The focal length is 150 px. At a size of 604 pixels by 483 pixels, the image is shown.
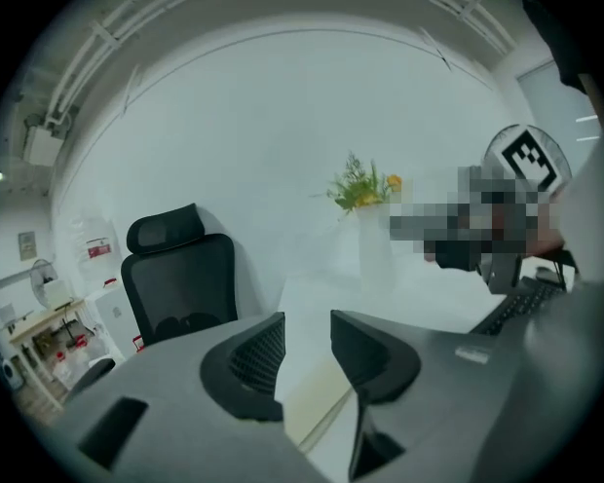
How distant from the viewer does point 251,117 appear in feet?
1.620

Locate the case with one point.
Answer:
[316,397]

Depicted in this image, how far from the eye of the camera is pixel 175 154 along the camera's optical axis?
1.670 ft

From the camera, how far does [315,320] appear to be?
0.310 metres

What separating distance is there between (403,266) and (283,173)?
56.8 centimetres

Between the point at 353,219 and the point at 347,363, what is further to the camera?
the point at 353,219

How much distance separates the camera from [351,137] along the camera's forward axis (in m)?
0.507

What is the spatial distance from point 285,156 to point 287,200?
0.174 metres

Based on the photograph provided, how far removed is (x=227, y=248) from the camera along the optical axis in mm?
528

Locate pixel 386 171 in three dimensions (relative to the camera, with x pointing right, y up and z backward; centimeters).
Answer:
(34.7, 28.8, -52.5)

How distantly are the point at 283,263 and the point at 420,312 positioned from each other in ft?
1.550

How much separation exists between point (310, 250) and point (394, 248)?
0.360 m

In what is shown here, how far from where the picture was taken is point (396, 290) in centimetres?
34.9

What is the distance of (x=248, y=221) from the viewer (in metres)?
0.556

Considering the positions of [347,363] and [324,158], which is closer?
[347,363]

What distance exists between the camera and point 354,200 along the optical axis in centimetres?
32.9

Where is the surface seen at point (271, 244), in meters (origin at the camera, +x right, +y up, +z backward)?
(-0.120, -0.013, -0.569)

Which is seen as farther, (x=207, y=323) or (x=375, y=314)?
(x=207, y=323)
